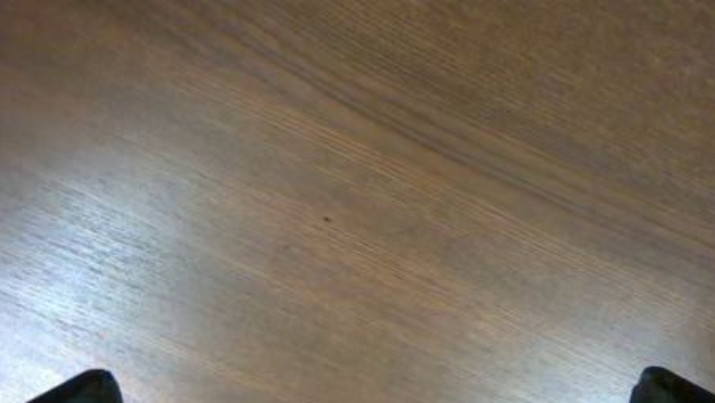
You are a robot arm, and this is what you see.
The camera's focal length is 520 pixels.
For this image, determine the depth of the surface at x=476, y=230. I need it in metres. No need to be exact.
Approximately 0.27 m.
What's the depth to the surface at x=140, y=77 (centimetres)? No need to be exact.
The depth is 27 cm.
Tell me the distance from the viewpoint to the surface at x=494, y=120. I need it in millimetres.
246 mm.
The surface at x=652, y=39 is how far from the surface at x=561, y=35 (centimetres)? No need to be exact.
4 cm
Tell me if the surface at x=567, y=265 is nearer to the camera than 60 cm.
yes
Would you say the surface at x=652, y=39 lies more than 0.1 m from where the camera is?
yes
